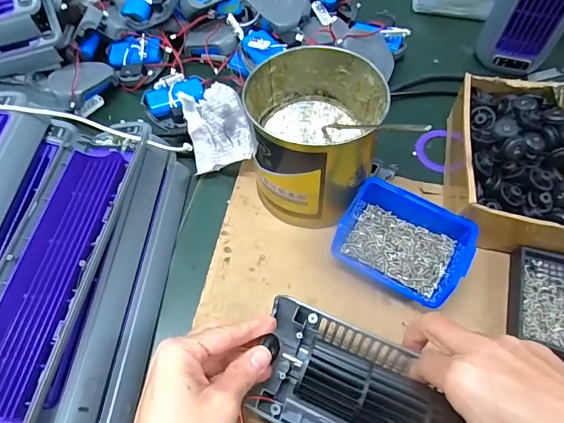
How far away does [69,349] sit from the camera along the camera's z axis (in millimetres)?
311

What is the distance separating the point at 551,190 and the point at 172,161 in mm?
367

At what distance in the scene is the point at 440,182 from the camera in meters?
0.438

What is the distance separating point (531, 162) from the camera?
1.226 feet

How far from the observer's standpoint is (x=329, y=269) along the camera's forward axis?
389 mm

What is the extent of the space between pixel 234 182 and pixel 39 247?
193 mm

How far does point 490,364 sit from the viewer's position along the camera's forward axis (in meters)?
0.228

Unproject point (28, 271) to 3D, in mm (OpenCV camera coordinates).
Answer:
(-207, 49, 330)

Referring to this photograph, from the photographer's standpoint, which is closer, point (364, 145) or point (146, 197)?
point (364, 145)

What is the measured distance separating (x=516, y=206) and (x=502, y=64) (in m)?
0.241

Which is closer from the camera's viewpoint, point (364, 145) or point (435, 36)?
point (364, 145)

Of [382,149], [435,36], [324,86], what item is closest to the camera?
[324,86]

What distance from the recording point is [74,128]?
40.0 cm

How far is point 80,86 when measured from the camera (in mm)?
480

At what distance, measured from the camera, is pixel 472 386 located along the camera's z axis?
0.222 metres

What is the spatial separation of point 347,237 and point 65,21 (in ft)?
1.444

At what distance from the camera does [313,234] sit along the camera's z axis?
0.406m

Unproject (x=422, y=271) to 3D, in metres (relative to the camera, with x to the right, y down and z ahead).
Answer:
(0.130, 0.056, 0.374)

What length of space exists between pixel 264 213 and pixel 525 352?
10.20 inches

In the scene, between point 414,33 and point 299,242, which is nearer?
point 299,242

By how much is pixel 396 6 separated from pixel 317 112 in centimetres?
30.0

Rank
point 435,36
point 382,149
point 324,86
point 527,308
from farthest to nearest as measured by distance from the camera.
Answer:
point 435,36, point 382,149, point 324,86, point 527,308

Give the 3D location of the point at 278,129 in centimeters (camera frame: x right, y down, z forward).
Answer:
(-0.3, -8.3, 40.9)
